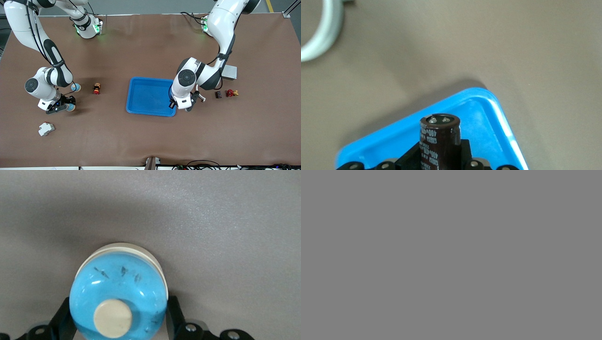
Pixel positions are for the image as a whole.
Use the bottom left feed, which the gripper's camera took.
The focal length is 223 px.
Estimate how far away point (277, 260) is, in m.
0.154
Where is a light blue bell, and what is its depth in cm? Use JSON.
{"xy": [117, 301], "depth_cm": 11.2}
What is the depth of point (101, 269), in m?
0.120
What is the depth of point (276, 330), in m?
0.157
